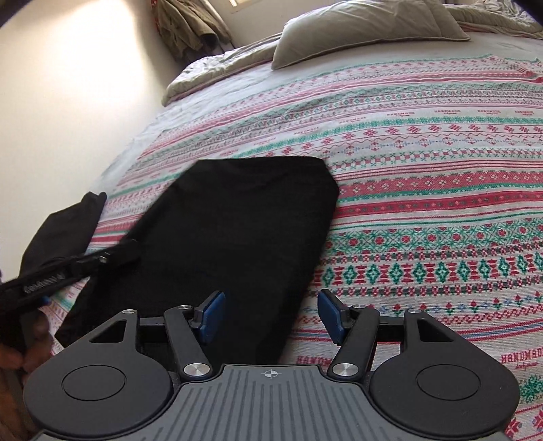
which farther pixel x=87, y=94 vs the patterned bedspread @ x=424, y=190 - Pixel x=87, y=94
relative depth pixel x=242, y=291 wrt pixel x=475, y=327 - 64 mm
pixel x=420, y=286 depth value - 152 mm
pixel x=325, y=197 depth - 231 mm
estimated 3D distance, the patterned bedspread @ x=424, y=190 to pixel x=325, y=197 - 96 mm
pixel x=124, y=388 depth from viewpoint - 44 mm
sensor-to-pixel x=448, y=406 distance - 36 mm
